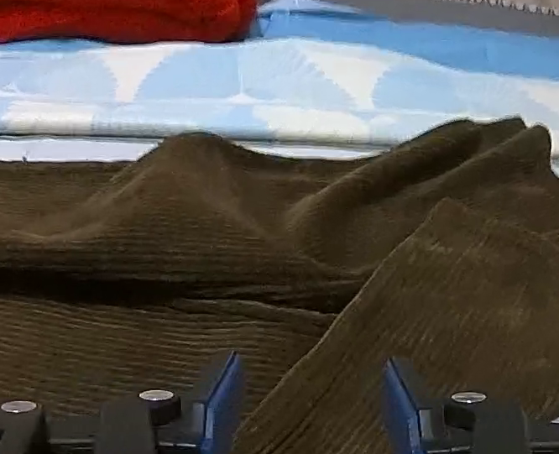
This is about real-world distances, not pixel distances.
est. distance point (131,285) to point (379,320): 173 millimeters.
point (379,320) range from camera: 407 millimeters.
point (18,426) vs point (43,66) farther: Point (43,66).
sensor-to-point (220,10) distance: 866 millimeters.
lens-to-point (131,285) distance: 434 millimeters.
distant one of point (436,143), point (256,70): Point (256,70).
